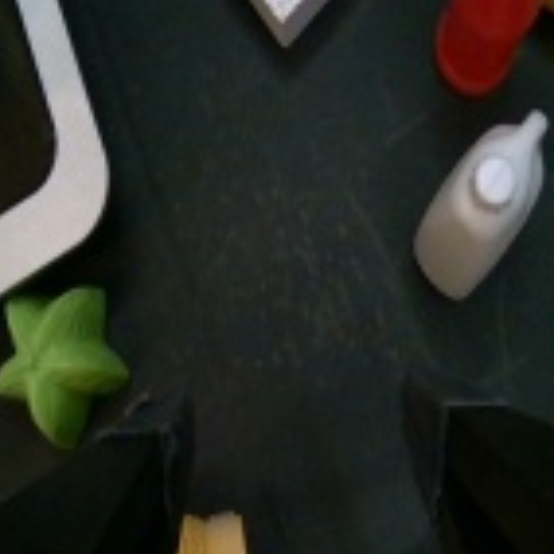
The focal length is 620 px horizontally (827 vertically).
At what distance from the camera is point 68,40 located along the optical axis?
252 mm

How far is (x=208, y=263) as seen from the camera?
0.27 m

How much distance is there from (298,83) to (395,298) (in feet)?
0.28

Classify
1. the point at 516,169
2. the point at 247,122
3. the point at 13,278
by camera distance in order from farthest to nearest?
the point at 247,122, the point at 13,278, the point at 516,169

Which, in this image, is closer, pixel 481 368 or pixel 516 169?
pixel 516 169

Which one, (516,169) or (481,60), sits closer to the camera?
(516,169)

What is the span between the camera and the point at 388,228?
26.4 cm

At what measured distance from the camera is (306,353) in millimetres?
259

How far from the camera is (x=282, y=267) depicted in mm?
266

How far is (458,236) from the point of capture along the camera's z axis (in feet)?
0.69

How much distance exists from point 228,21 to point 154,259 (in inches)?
3.52

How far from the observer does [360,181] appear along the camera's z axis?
0.27 meters

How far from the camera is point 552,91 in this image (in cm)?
26.6

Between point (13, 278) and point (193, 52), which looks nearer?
point (13, 278)

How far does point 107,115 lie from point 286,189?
0.09m

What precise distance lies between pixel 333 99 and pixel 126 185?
0.10m

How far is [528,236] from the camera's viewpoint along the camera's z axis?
25.7 centimetres

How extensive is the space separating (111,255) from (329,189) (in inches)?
3.92

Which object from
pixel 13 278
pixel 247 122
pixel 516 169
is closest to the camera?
pixel 516 169

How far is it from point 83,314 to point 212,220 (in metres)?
0.06

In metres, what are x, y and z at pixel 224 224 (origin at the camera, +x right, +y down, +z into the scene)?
(-0.023, -0.017, 0.272)

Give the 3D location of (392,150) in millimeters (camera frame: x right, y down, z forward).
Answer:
(50, -41, 270)

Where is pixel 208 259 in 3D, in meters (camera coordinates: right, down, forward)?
(-0.030, -0.006, 0.270)
